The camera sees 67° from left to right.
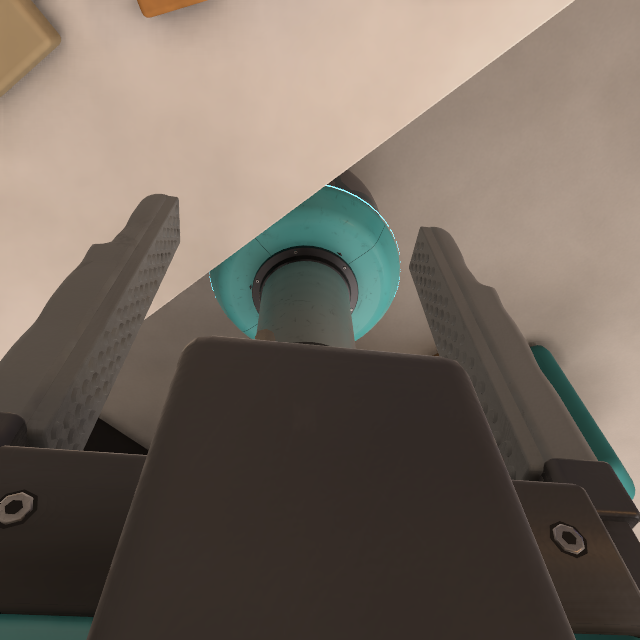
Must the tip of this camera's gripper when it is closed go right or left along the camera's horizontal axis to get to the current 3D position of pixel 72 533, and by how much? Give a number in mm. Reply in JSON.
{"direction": "left", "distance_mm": 21}

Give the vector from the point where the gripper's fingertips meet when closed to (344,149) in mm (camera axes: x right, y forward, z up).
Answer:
(28, 245, 116)

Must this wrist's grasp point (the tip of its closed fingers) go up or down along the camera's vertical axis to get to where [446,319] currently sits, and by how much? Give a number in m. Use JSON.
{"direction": "down", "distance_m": 0.030}

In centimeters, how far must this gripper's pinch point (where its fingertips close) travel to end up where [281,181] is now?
27.8

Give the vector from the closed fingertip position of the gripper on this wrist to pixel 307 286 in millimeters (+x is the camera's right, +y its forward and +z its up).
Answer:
(-13, 582, 22)

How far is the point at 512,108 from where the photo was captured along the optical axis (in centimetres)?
107.5

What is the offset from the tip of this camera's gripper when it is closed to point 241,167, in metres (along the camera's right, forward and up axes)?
(-0.061, 0.252, 0.103)

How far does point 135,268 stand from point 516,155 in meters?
1.20

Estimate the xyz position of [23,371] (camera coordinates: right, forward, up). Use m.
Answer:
(-0.052, 0.085, -0.009)

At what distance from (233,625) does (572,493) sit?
56 mm

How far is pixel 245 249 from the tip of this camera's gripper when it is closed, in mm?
676

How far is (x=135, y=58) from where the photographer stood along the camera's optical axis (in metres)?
0.37

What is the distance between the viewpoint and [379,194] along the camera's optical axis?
1.19 m

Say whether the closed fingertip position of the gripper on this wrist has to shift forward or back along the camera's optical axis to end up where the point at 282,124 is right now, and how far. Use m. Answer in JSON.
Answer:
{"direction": "forward", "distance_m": 0.232}

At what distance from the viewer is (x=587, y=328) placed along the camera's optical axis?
144.7cm

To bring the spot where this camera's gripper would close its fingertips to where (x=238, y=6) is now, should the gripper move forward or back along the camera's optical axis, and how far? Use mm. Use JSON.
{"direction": "forward", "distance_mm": 183}

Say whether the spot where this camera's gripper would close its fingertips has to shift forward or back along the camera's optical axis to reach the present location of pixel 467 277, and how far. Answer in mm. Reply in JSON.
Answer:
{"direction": "back", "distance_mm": 29}

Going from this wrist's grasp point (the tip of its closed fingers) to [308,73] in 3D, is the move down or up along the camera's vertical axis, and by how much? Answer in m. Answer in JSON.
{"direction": "up", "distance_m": 0.164}

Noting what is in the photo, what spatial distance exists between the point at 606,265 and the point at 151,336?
4.298 ft

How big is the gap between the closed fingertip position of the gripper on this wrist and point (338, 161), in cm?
27.4
